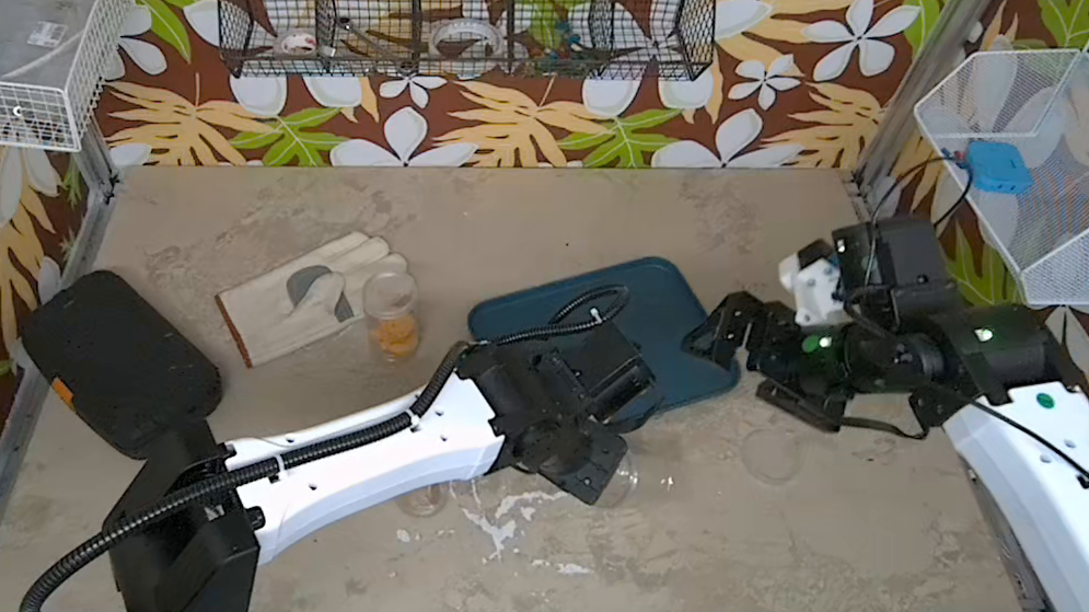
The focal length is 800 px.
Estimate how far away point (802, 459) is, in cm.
94.5
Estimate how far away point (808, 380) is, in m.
0.631
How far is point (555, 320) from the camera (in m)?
0.700
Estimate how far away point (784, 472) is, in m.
0.931
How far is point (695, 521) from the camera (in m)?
0.900
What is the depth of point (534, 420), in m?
0.557
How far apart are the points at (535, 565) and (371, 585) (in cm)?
17.8
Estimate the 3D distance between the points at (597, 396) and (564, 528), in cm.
34.0
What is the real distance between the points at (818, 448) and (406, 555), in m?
0.510
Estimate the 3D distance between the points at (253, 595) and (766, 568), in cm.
62.6
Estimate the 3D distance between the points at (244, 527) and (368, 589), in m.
0.459
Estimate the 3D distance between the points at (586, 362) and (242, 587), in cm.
30.0
